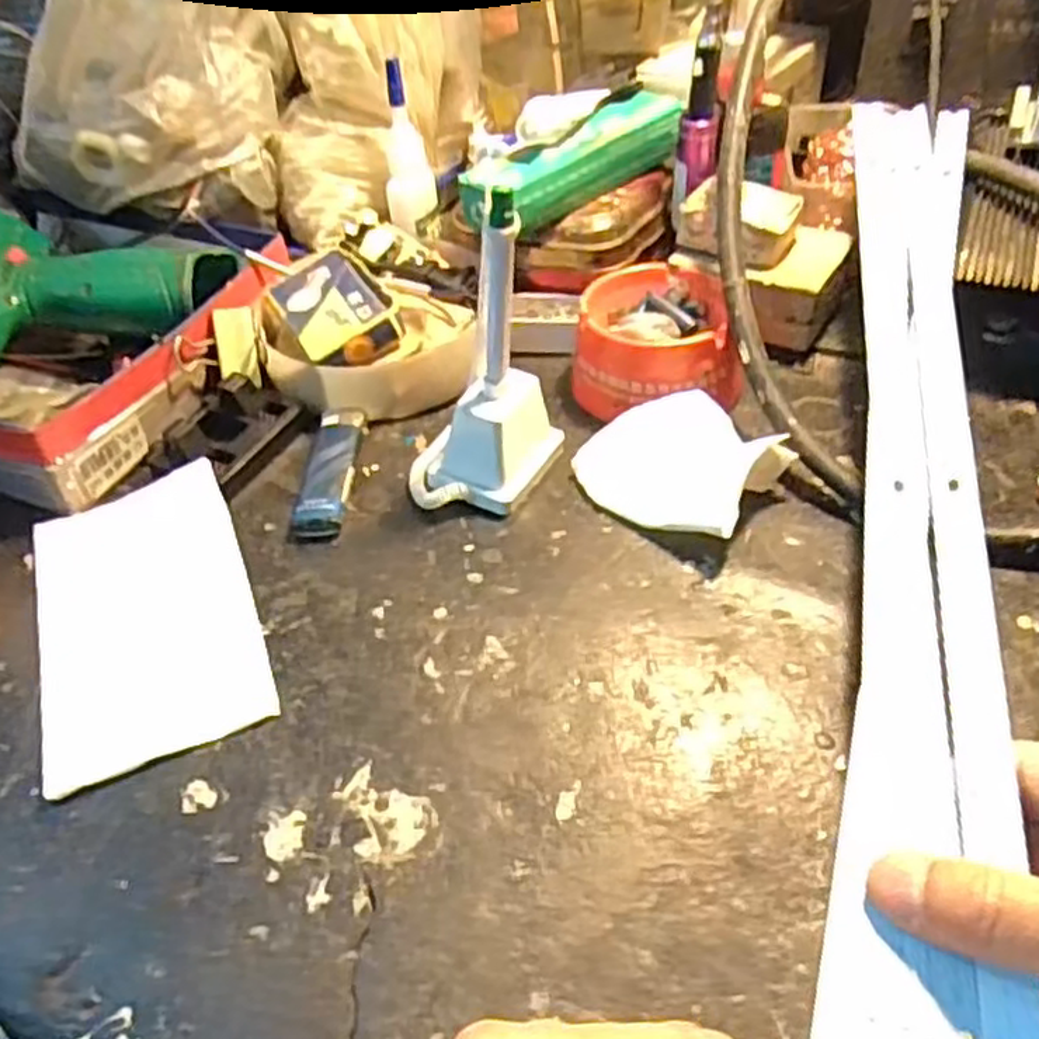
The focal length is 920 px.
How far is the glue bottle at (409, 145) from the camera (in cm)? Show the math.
Edge pixels: (398, 58), (400, 229)
Real span ≈ 9.7 cm
Apparent span = √((400 - 398)² + (229 - 58)²) = 171 px
Depth = focal length × real span / apparent span = 920 × 9.7 / 171 = 52.2 cm
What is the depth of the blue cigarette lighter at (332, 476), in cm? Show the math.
Edge pixels: (343, 411), (311, 541)
Real span ≈ 6.3 cm
Apparent span = √((343 - 311)² + (541 - 411)²) = 134 px
Depth = focal length × real span / apparent span = 920 × 6.3 / 134 = 43.3 cm
